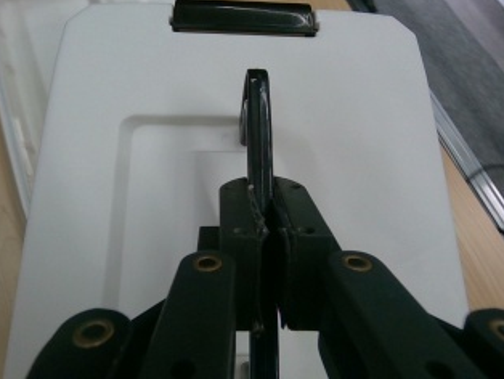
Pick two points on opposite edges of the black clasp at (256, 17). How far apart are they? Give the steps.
True size ≈ 6.8 cm
Edges: (172, 14), (315, 20)
Apparent size = √((315 − 172)² + (20 − 14)²) = 143 px
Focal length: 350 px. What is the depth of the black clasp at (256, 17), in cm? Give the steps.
Depth = focal length × true size ÷ apparent size = 350 × 6.8 ÷ 143 = 16.6 cm
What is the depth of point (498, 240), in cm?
40.7
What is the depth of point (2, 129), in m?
0.362
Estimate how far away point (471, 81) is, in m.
1.403
